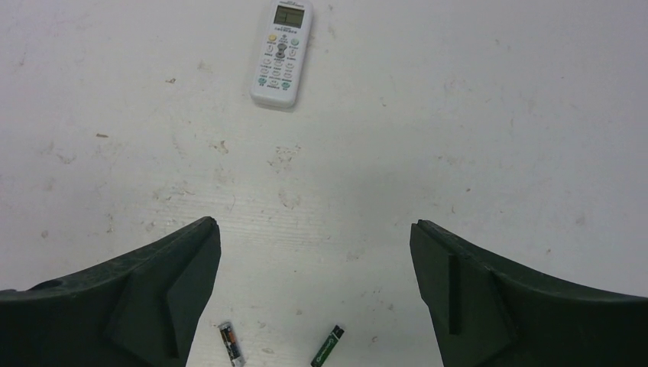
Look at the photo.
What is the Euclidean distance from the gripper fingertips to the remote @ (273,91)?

9.3 inches

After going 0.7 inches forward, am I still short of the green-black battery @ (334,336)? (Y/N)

N

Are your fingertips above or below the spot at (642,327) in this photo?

above

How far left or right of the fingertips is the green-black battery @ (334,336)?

right 0.6 inches

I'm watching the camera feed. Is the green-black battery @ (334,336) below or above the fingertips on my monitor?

below

